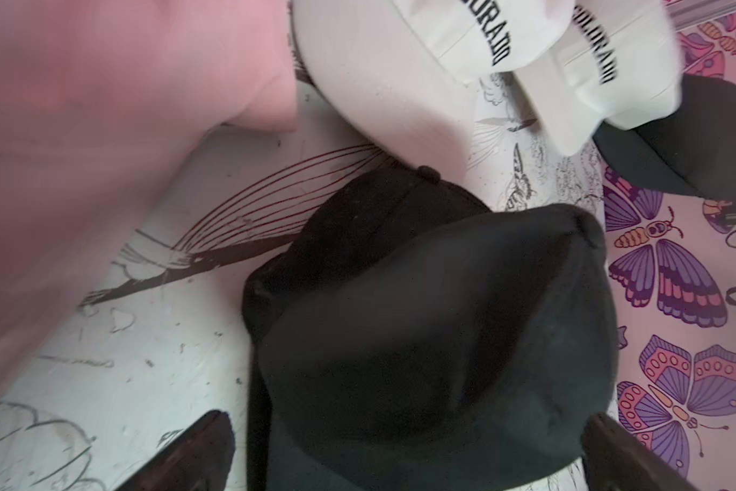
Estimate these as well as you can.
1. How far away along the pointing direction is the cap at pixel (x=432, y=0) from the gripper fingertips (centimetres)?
18.4 cm
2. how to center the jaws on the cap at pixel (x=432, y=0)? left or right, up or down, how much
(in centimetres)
right: 1.4 cm, up: 10.4 cm
